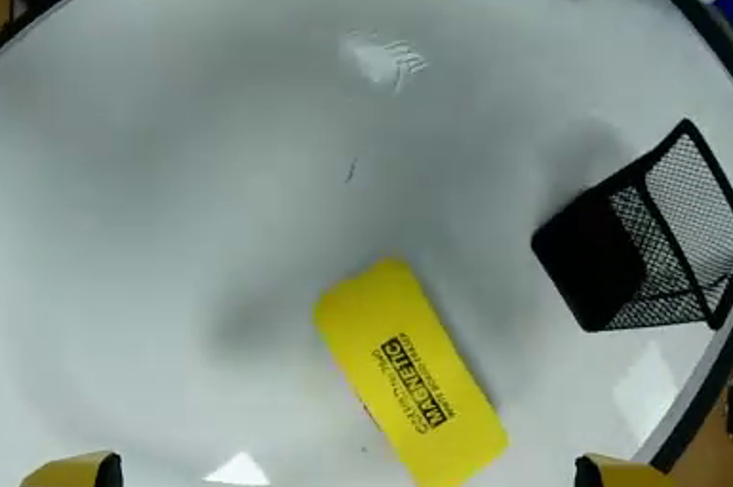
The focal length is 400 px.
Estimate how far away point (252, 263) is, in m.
0.203
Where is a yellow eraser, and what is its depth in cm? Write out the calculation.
Location: (383, 331)
Edge pixels: (365, 405), (456, 352)
Apparent size = √((456 - 365)² + (405 - 352)²) = 105 px
Real size ≈ 4.7 cm
Depth = focal length × real size / apparent size = 400 × 4.7 / 105 = 17.9 cm
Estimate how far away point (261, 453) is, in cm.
18.8
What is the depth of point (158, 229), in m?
0.201
